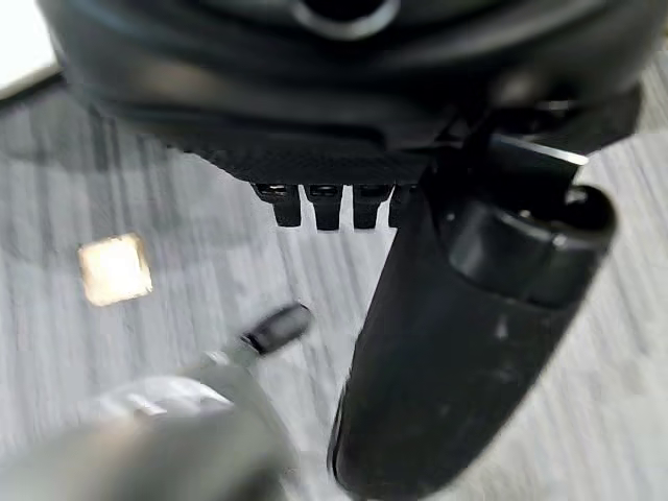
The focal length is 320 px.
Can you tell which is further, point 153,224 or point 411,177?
point 153,224

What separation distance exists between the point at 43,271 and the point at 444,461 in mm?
861

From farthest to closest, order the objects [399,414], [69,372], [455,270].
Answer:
[69,372] → [399,414] → [455,270]

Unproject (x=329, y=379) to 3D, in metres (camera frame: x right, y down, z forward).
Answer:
(-0.037, 0.232, 0.613)

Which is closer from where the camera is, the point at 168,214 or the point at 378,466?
the point at 378,466

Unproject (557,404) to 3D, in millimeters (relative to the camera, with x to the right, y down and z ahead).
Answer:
(407, 282, 615)

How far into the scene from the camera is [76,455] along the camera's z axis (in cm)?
21.2

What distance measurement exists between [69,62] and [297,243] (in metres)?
0.622

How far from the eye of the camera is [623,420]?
0.609 m

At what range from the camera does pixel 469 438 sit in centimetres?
7.1

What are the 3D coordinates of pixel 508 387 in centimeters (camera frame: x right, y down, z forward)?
(3.1, 2.5, 6.1)

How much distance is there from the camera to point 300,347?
62.4 cm

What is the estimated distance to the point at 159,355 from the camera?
61.8cm

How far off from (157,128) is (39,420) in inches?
32.97

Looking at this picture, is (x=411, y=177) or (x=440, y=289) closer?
(x=440, y=289)

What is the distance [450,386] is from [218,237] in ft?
2.203

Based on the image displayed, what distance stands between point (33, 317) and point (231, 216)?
17.10 inches

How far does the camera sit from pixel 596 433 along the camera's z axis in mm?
605

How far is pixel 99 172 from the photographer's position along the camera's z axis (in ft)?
2.255

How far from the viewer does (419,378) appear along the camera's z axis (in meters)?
0.064

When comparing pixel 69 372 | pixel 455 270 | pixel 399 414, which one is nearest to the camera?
pixel 455 270

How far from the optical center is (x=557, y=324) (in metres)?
0.053

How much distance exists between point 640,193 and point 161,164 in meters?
1.033
